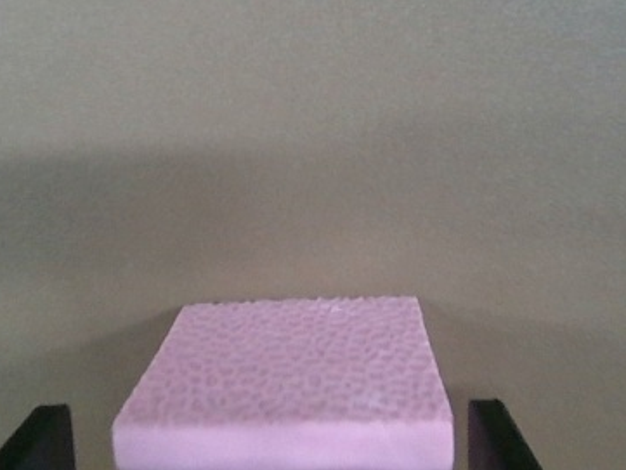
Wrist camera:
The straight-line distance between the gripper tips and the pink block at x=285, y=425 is 5.0 centimeters.
